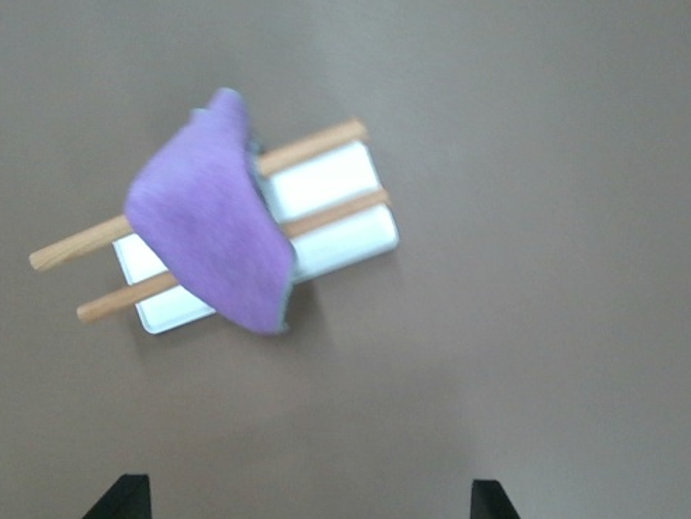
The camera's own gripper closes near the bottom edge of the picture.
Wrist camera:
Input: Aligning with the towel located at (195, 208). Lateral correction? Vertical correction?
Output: left by 8.5 cm and up by 10.5 cm
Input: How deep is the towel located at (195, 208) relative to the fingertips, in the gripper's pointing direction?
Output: 19.0 cm
